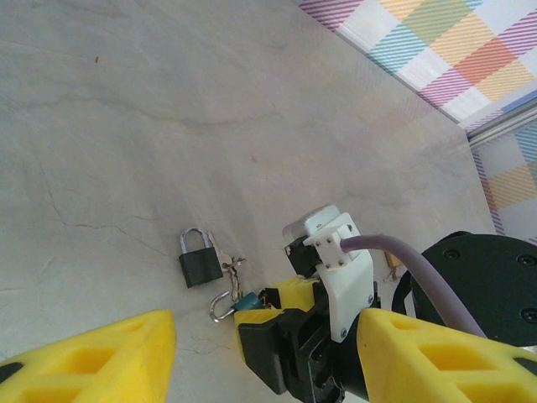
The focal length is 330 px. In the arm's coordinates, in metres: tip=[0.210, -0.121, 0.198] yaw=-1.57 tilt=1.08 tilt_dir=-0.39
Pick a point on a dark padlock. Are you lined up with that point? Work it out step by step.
Dark padlock: pixel (200, 264)
Going straight down, the gripper lands at: (109, 358)
Error right in the picture: about 0.054 m
Error up in the picture: about 0.073 m
Picture right, in the arm's axes = (cos(yaw), sin(yaw)) = (cos(-1.57), sin(-1.57)) = (0.001, -1.000)
Picture up, in the arm's axes = (-sin(yaw), cos(yaw)) = (1.000, 0.001)
Move = error right * picture right + error up * picture up = 0.054 * (0.001, -1.000) + 0.073 * (1.000, 0.001) = (0.073, -0.054) m
Target = tip + move = (0.210, -0.121) + (0.073, -0.054) = (0.283, -0.175) m
Length of the move = sqrt(0.073^2 + (-0.054)^2) = 0.091 m
Lined up (within 0.02 m)? 0.091 >= 0.02, so no
